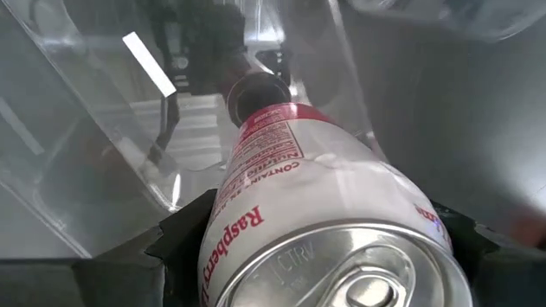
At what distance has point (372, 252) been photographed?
0.217ft

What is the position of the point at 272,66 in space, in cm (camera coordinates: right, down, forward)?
(0.0, -6.5, 20.8)

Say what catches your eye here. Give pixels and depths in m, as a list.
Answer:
- red-and-white raspberry soda can (330,233): 0.063 m

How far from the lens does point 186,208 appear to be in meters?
0.09

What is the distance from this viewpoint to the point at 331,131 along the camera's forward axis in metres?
0.10

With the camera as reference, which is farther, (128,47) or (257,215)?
(128,47)

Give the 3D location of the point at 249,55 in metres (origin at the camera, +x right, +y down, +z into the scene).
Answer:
(-0.017, -0.070, 0.202)

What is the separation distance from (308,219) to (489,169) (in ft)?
1.00

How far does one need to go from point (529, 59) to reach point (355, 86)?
16.4cm

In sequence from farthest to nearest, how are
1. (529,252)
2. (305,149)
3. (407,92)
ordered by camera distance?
(407,92)
(305,149)
(529,252)

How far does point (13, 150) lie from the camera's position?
202 mm

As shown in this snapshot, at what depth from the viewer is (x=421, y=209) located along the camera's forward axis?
0.07m

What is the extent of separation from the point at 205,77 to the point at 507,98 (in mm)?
270

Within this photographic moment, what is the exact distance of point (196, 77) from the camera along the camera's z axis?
0.20m

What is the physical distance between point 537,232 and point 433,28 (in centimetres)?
31.0

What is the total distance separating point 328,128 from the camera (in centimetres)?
10.4

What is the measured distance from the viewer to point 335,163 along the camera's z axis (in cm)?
7.7

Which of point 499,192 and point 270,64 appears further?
point 499,192
